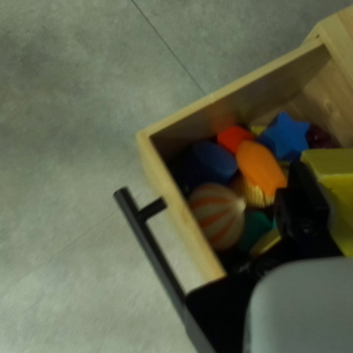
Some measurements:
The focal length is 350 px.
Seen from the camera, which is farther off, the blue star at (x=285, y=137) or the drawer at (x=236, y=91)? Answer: blue star
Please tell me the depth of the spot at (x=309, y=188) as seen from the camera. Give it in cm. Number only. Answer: 12.8
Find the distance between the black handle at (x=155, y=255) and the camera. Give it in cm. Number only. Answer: 26.4
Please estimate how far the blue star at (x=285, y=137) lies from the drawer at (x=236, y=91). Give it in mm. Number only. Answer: 106
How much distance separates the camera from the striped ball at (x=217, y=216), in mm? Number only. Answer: 268
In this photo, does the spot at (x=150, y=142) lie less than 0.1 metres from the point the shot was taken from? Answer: no
